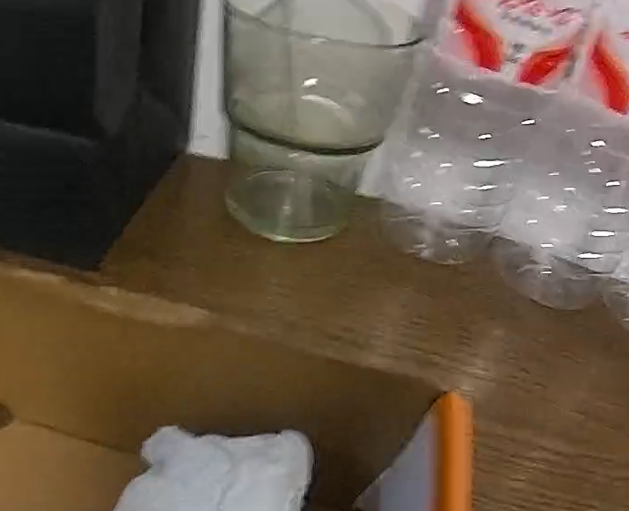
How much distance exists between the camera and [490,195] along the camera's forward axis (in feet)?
1.07

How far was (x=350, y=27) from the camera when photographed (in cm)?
31.5

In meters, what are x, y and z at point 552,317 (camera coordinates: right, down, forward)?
(0.121, 0.027, 0.327)

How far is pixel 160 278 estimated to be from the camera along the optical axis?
291 mm

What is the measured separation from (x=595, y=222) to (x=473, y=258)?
0.222ft

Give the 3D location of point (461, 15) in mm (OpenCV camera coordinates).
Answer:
(61, -98, 259)

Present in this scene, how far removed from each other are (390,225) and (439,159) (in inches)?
1.93

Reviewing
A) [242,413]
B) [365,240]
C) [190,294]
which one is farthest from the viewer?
[365,240]

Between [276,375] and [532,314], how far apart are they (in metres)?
0.19

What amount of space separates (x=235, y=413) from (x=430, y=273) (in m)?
0.17

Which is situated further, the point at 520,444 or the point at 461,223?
the point at 461,223

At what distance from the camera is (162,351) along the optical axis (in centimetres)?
18.3

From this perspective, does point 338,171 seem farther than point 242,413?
Yes

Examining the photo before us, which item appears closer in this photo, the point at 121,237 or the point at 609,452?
the point at 609,452

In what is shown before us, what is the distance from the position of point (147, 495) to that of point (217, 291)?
0.17 meters

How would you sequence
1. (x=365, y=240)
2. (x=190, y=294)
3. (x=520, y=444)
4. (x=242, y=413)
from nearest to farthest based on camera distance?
(x=242, y=413) → (x=520, y=444) → (x=190, y=294) → (x=365, y=240)

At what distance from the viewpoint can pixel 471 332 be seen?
0.30 meters

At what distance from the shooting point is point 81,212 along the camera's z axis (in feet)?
0.89

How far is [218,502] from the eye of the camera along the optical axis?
0.423 feet

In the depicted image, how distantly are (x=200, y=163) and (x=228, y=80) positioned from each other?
0.275ft

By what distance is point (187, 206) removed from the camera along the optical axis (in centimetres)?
33.5

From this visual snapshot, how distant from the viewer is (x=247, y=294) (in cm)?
29.4

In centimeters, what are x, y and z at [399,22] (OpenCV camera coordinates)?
(4.3, -11.4, 31.6)
